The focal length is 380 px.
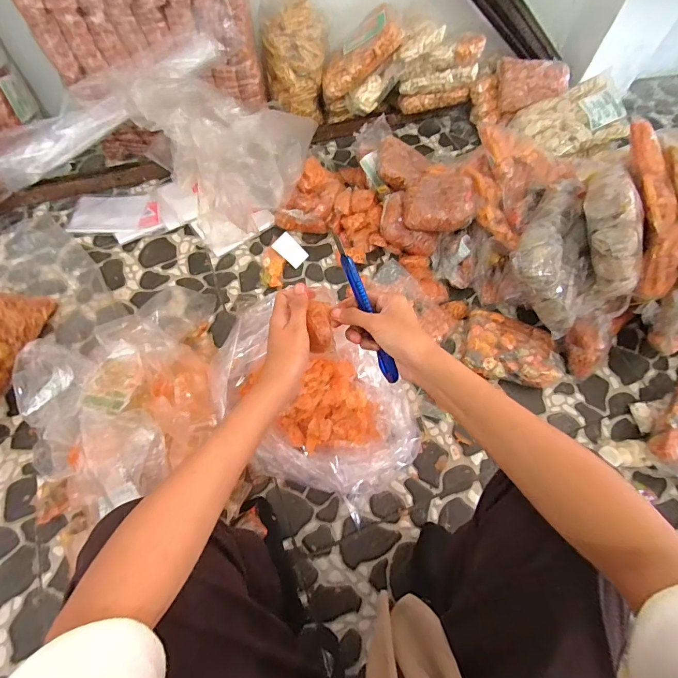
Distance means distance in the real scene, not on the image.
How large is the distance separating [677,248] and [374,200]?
0.61 metres

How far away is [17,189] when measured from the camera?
2.970 ft

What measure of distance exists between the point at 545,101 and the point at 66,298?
132.2cm

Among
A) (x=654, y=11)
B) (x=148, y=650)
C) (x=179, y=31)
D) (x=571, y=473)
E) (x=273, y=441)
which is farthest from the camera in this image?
(x=654, y=11)

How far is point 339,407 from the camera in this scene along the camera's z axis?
67.4 cm

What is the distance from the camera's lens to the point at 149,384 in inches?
24.63

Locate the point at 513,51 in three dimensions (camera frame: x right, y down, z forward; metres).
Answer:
(0.495, -0.817, 1.057)

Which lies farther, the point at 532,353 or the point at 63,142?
the point at 63,142

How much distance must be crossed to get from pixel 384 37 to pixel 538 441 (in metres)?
1.01

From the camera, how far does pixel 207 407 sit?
2.087 ft

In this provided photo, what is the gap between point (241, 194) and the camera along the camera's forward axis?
2.540 ft

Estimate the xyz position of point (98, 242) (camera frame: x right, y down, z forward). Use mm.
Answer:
(-574, -231, 910)

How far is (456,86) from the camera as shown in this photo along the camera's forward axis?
3.466ft

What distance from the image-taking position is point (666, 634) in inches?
8.55

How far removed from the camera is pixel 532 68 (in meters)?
1.03

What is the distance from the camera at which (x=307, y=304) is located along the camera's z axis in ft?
1.32

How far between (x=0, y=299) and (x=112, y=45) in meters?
0.59

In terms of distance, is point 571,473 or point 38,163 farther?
point 38,163

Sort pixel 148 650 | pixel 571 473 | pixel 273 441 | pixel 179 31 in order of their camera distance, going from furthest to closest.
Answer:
pixel 179 31 > pixel 273 441 > pixel 571 473 > pixel 148 650

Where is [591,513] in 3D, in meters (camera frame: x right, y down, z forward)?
(0.186, 0.128, 0.282)

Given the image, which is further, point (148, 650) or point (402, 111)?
point (402, 111)

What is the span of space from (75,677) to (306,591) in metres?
0.49

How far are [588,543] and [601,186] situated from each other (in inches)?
23.15
